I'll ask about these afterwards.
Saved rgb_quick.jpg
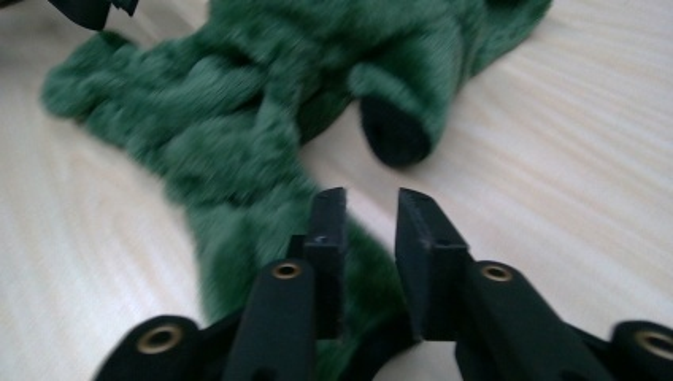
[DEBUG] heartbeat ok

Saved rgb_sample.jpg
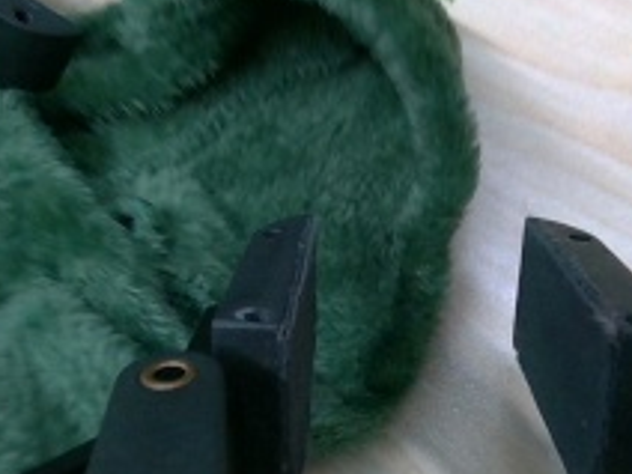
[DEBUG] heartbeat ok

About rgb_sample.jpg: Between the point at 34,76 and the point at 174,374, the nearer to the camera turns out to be the point at 174,374.
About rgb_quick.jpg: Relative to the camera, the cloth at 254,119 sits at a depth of 160 mm.
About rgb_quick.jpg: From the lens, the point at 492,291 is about 62 mm away.
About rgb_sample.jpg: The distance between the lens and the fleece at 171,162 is 157 mm.
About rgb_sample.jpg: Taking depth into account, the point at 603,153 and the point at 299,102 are 72 mm apart.
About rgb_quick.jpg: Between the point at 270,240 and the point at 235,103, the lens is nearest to the point at 270,240.
